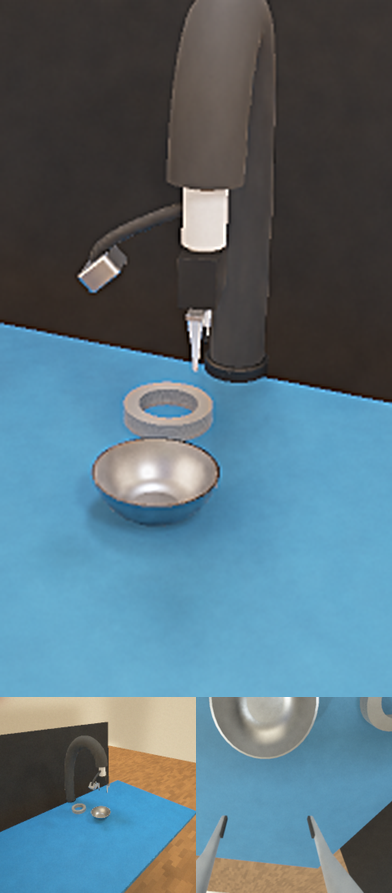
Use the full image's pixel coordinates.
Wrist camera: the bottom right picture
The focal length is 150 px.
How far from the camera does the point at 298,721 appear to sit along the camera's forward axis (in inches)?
9.26

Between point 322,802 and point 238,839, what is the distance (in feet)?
0.980

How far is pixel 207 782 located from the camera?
31.3 centimetres

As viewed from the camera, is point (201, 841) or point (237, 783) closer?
point (237, 783)

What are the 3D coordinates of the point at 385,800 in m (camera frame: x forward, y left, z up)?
(0.420, -0.222, -0.014)

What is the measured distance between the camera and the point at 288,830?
0.468m

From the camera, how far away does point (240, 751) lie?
224 millimetres

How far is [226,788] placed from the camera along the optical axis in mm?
331

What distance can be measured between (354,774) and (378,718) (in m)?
0.122

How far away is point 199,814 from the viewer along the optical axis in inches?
14.94

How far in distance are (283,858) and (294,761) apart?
1.410ft

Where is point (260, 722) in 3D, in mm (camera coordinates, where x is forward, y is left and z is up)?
(243, 58, 121)

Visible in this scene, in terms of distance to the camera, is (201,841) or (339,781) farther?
(201,841)

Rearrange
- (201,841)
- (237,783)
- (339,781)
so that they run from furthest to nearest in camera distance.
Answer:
(201,841), (339,781), (237,783)

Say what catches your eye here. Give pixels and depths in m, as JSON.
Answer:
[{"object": "bowl", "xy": [264, 723], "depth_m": 0.246}]

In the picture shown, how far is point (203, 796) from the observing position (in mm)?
337

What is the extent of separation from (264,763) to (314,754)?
0.329 ft

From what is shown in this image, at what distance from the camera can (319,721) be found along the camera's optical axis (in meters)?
0.263
